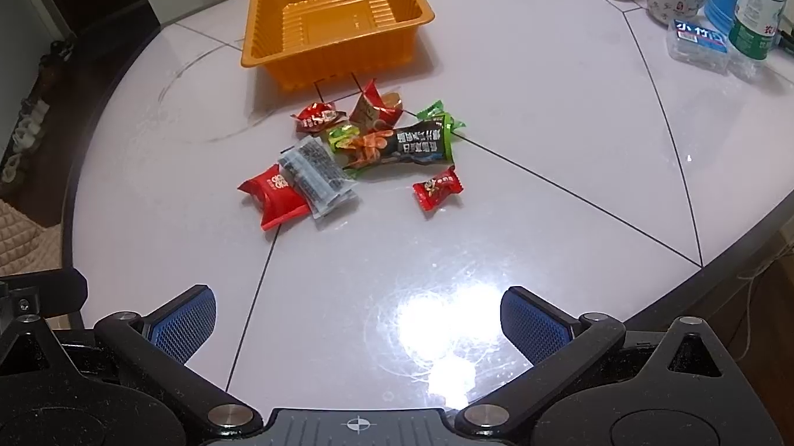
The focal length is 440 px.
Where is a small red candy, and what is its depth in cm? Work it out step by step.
Position in the image: (282, 204)
Opposite edges: (260, 174), (287, 220)
Size in the image = √((287 - 260)² + (220 - 174)²) = 53 px
Actual size ≈ 5.0 cm
Depth = focal length · actual size / size in the image = 440 · 5.0 / 53 = 41.5 cm
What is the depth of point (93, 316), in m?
0.37
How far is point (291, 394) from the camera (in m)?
0.30
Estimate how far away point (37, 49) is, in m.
2.30
